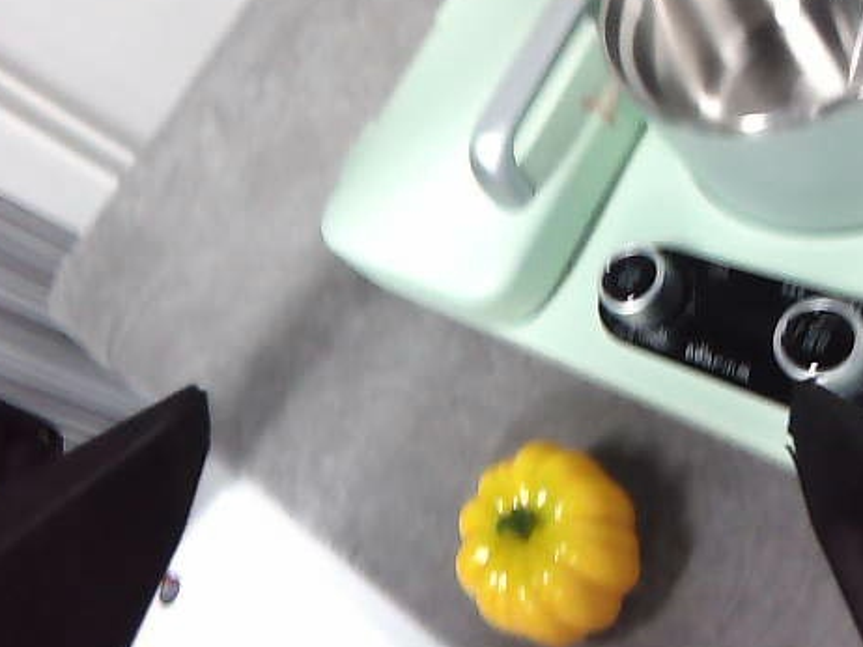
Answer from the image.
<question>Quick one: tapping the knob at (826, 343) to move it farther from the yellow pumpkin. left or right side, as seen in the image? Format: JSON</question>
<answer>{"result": "left"}</answer>
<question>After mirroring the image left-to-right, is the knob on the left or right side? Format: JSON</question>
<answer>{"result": "left"}</answer>
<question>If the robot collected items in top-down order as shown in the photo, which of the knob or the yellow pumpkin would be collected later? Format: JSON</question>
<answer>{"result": "the yellow pumpkin"}</answer>
